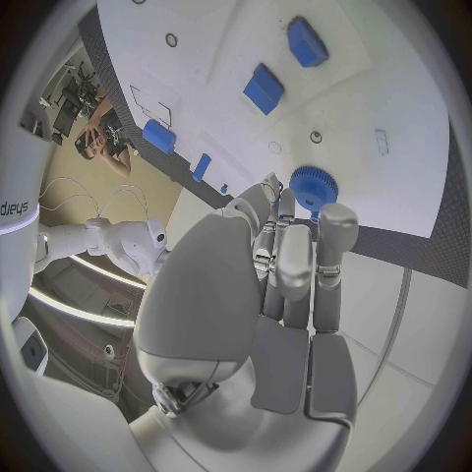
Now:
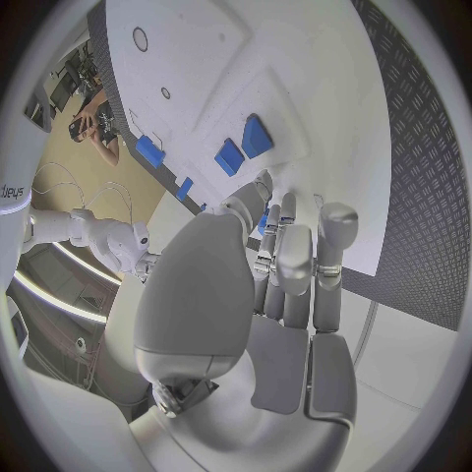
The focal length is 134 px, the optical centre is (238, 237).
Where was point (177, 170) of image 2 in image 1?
[190, 153]
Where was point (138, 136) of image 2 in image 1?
[143, 124]
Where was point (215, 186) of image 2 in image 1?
[239, 154]
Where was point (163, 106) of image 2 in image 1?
[169, 63]
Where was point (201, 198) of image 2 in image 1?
[220, 177]
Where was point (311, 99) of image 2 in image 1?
out of view
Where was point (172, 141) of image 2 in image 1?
[182, 110]
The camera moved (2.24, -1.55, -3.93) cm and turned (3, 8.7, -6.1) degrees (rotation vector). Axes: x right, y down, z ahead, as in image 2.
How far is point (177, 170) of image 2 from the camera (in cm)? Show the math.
Same point in image 1: (190, 153)
Lens distortion: too large to triangulate
Depth by eye ≈ 27.3 cm
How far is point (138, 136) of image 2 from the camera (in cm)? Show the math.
Same point in image 1: (143, 124)
Lens distortion: too large to triangulate
Depth by eye ≈ 23.8 cm
